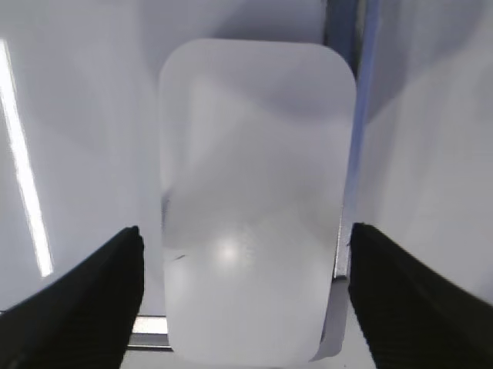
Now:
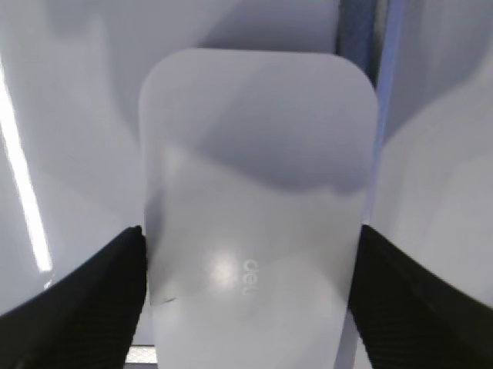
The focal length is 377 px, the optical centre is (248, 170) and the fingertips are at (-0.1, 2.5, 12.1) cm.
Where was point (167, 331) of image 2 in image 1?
[177, 290]
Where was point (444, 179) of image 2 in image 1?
[423, 161]
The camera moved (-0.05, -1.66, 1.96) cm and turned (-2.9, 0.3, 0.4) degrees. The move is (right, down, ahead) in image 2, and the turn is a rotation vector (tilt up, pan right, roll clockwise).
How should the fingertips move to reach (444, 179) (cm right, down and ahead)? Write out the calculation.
Match in image 1: (423, 161)
Lens distortion: small
Corrected for the turn = (423, 161) rotated by (2.9, -0.3, -0.4) degrees = (421, 141)
Shift in y = 141 - 179 = -38 px
Pixels from centre = 141 - 170 = -29 px
Depth = (focal length · move down - pixels from centre · move ahead) / shift = (377 · (-1.66) - (-29) · 1.96) / (-38) = (-625.82 - (-56.84)) / (-38) = -568.98 / (-38) = 15.0 cm
Right of the camera = (x - centre x) · depth / focal length = (444 - 248) · 15.0 / 377 = 7.8 cm
Down from the camera = (y - centre y) · depth / focal length = (179 - 170) · 15.0 / 377 = 0.4 cm
From the fingertips = (right, down, depth) - fingertips = (7.8, 0.4, 15.0) - (-0.1, 2.5, 12.1) = (7.9, -2.1, 2.9) cm
Between the fingers? no
